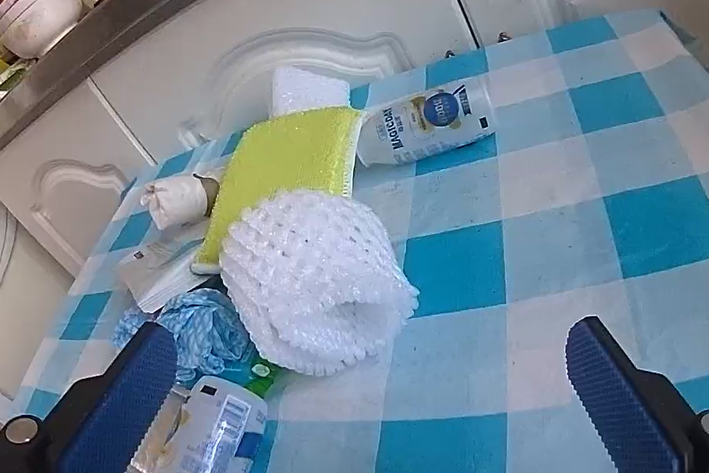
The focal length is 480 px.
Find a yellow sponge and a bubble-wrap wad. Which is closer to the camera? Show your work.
Yellow sponge: pixel (294, 150), depth ≈ 29.5 cm
Bubble-wrap wad: pixel (321, 295), depth ≈ 18.9 cm
Comparison: 18.9 < 29.5
Answer: bubble-wrap wad
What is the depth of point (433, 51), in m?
0.433
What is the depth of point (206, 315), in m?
0.222
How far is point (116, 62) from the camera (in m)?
0.469
